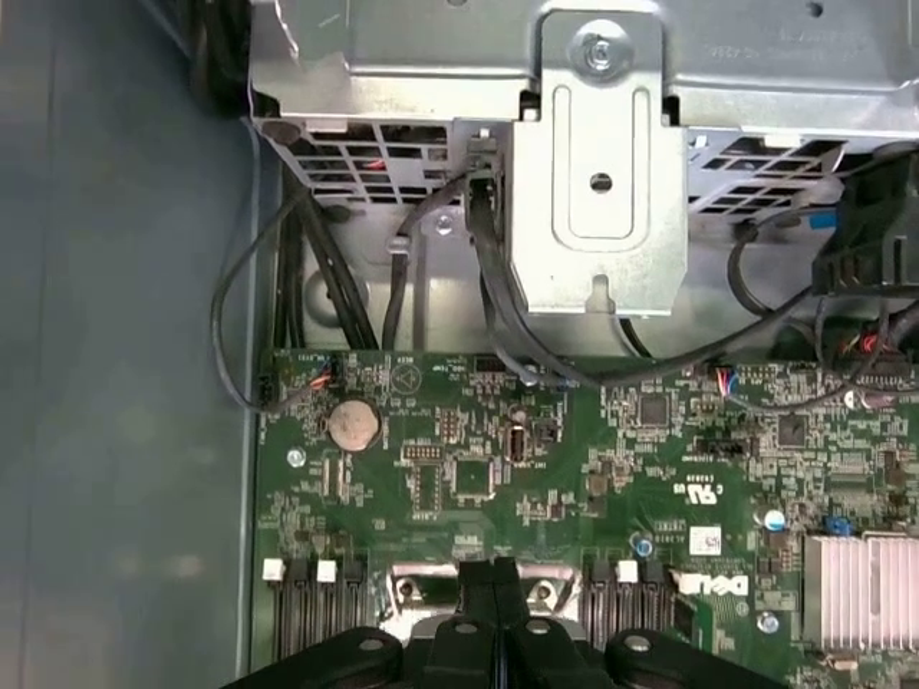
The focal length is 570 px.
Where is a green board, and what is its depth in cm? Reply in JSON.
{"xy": [483, 465], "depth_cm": 23.3}
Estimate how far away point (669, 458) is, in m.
0.234
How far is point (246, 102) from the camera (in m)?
0.191
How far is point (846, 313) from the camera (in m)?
0.235
